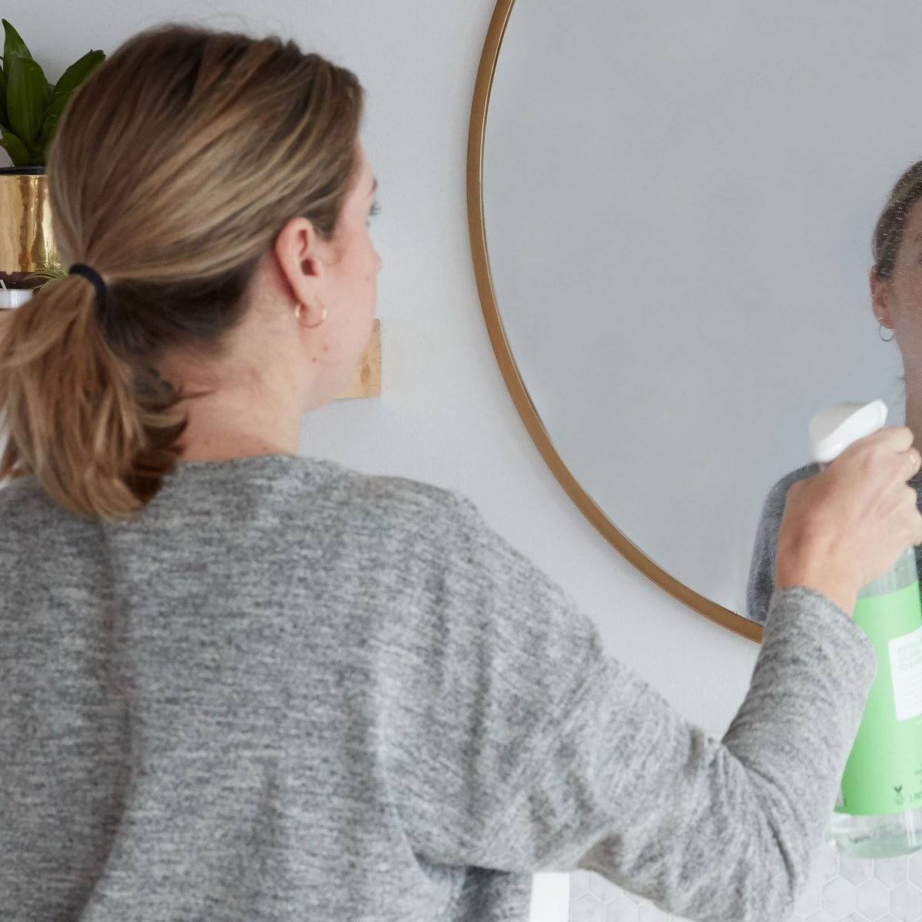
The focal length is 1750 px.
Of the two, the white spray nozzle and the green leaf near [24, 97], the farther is the green leaf.
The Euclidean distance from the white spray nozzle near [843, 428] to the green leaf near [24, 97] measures 93 centimetres.
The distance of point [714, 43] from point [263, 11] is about 49 centimetres.
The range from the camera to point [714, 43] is 176 centimetres.
